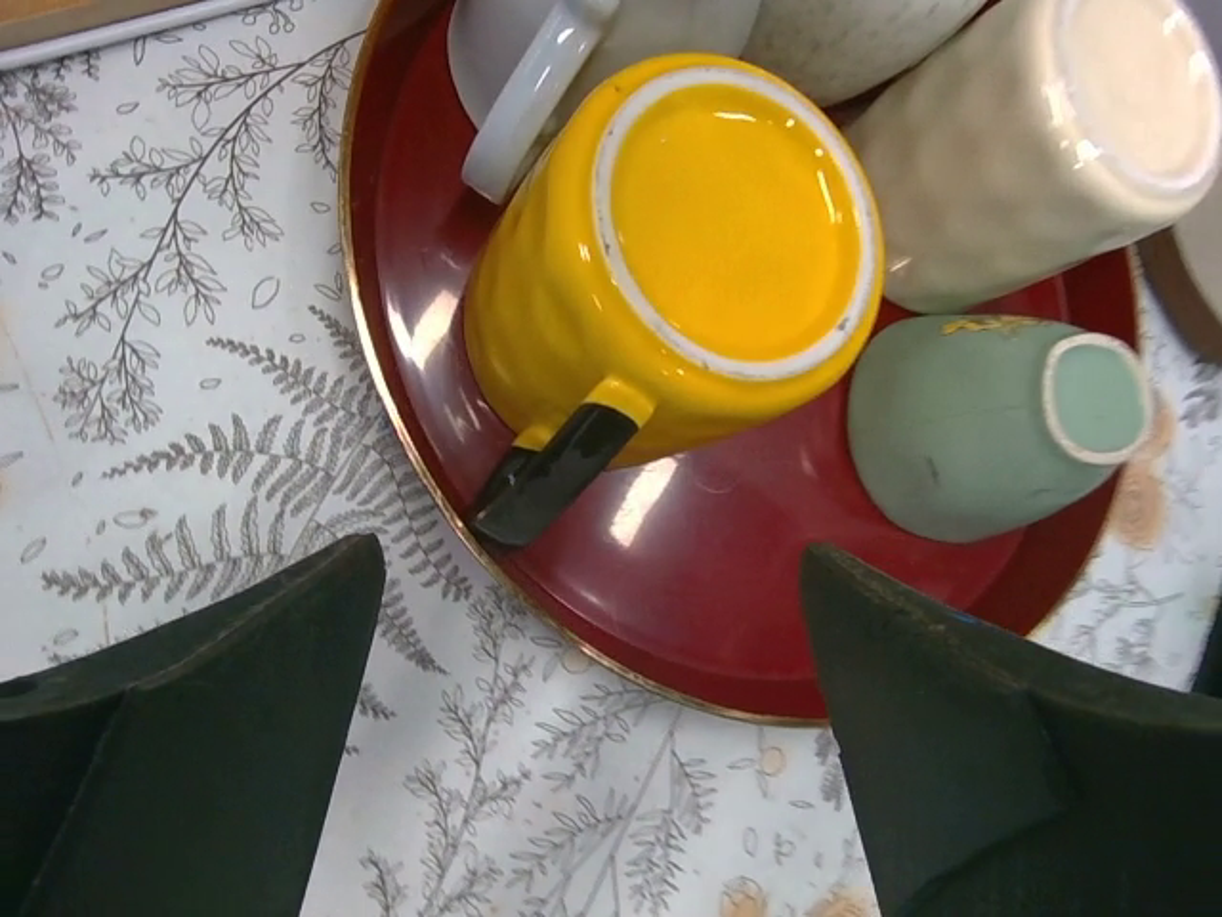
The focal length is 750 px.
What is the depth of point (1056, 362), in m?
0.22
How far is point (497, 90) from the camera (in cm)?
20.7
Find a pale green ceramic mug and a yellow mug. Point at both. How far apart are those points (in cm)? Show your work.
Pale green ceramic mug: pixel (986, 419), depth ≈ 22.8 cm
Yellow mug: pixel (676, 281), depth ≈ 15.1 cm
Gap across the image ≈ 10.6 cm
Depth gap = 22.8 − 15.1 = 7.7 cm
Total distance = √(gap across the image² + depth gap²) = √(10.6² + 7.7²) = 13.1 cm
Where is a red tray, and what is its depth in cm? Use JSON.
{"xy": [669, 572], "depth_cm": 23.6}
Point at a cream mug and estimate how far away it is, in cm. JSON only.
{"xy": [527, 58], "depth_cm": 17.9}
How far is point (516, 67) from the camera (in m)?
0.18
